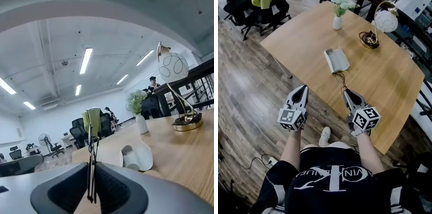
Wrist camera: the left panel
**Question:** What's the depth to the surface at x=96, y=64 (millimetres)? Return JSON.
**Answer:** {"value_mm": 4693}

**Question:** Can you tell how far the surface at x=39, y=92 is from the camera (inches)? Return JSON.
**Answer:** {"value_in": 162.0}

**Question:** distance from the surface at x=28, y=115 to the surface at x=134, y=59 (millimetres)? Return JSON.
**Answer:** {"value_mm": 7550}

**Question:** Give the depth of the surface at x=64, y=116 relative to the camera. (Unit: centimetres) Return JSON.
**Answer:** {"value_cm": 517.9}

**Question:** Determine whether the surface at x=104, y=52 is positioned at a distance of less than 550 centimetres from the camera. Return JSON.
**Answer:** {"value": true}

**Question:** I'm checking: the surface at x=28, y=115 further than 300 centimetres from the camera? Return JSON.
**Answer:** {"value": true}

